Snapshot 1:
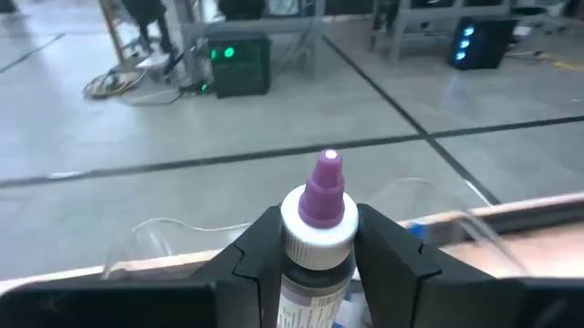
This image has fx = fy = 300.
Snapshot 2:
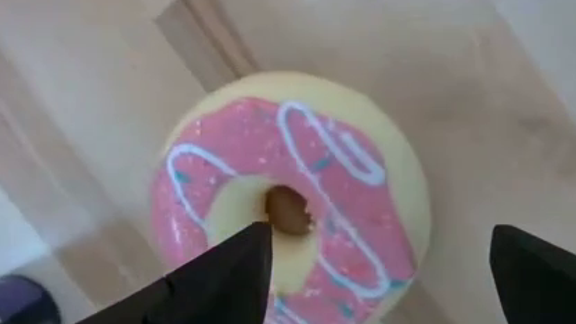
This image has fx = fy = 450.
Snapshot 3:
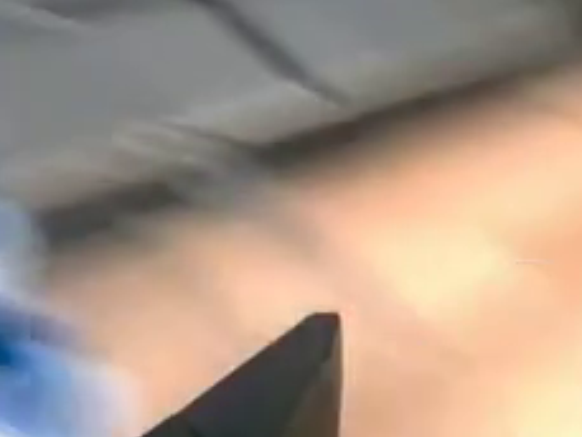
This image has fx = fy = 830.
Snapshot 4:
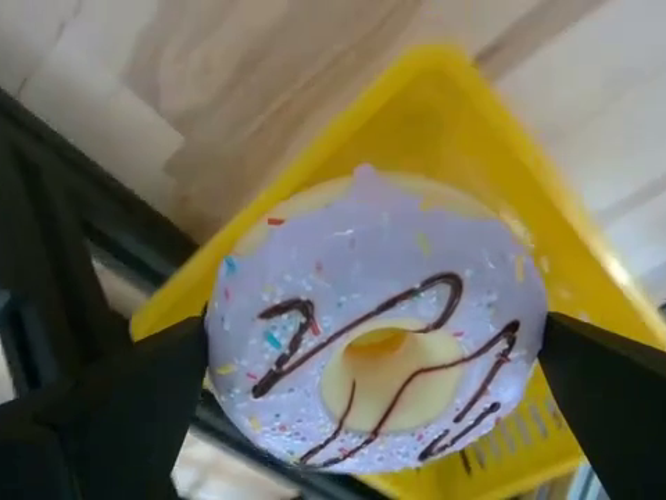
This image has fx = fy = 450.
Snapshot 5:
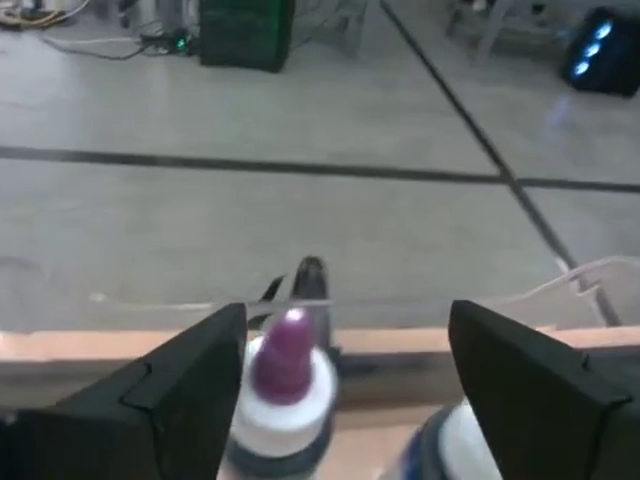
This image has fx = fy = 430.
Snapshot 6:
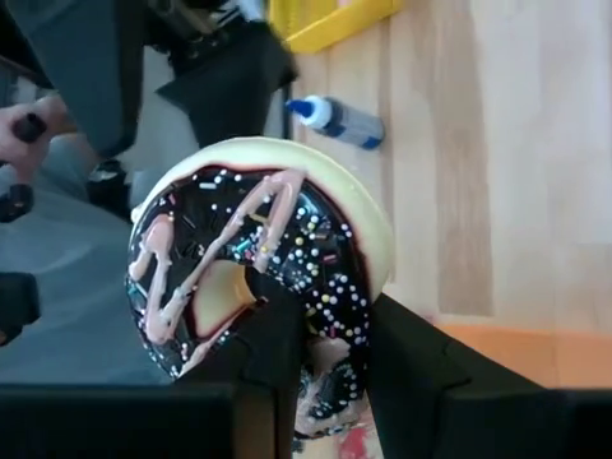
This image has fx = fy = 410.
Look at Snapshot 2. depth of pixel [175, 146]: 0.13 meters
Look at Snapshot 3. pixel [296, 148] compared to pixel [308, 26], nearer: pixel [296, 148]
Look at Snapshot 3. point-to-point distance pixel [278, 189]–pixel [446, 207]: 0.07 meters
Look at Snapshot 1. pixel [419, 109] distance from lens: 2.50 meters
